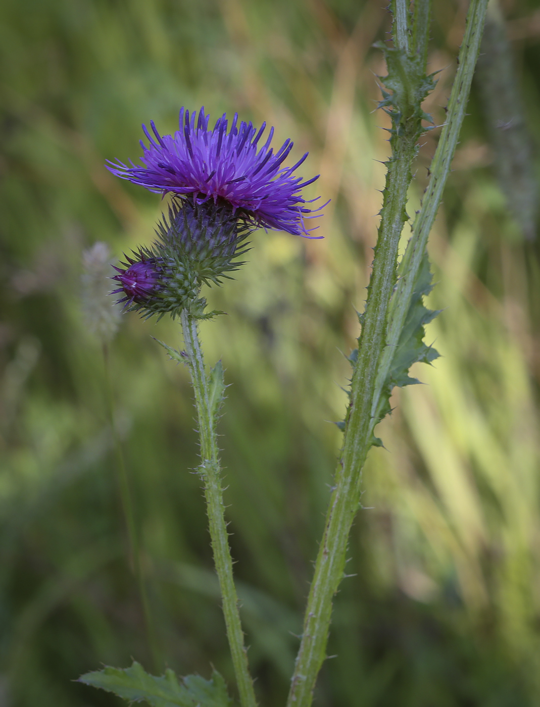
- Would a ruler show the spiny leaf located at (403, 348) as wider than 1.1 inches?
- No.
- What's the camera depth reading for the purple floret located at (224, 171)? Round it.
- 4 inches.
